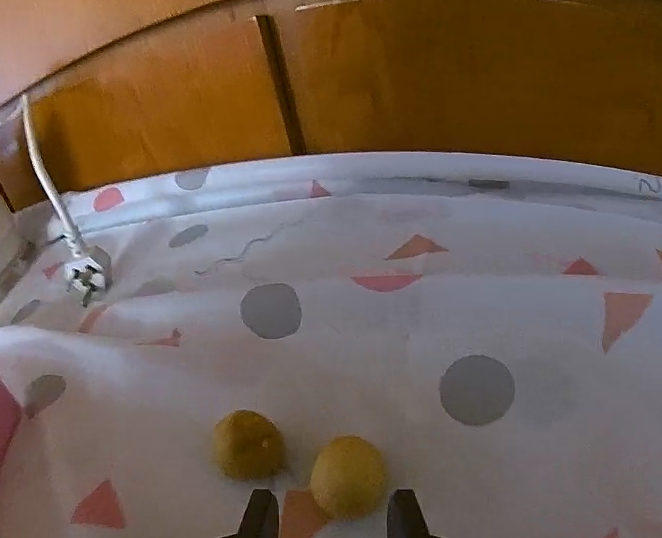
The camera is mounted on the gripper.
The patterned tablecloth at (559, 384) and the spot at pixel (61, 536) are 21 cm apart.
Looking through the camera, the patterned tablecloth at (559, 384) is about 16 cm away.
In camera coordinates, the spot at pixel (145, 352) has a depth of 20 cm.
The depth of the spot at pixel (111, 333) is 23 cm.
Along the camera's viewing axis, the spot at pixel (394, 235) is 26 cm out.
The distance from the camera to the spot at pixel (73, 452) exceeds that to the spot at pixel (61, 536) by 4 cm.
